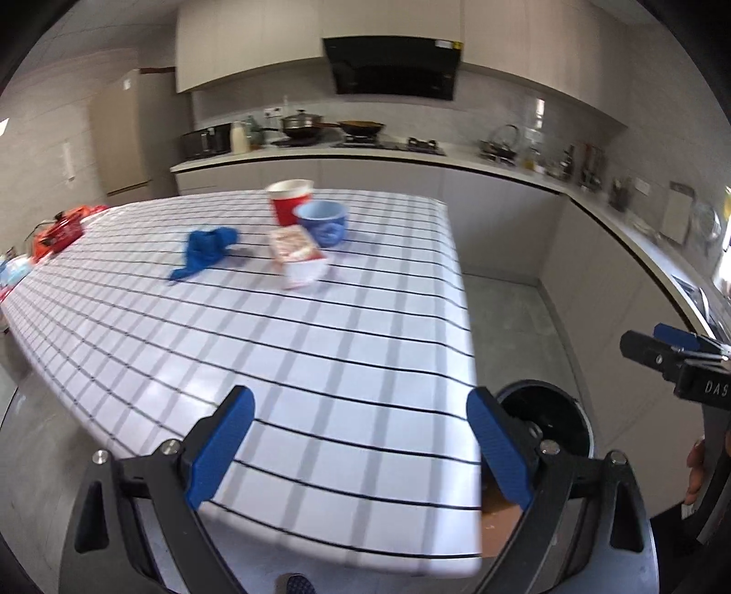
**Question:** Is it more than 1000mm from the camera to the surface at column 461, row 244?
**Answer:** yes

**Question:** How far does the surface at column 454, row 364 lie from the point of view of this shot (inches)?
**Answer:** 9.8in

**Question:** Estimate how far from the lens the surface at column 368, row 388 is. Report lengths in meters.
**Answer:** 0.228m

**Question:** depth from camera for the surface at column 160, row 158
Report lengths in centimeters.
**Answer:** 163.2cm

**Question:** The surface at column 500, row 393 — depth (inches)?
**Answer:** 17.3in

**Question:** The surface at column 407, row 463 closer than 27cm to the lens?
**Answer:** yes

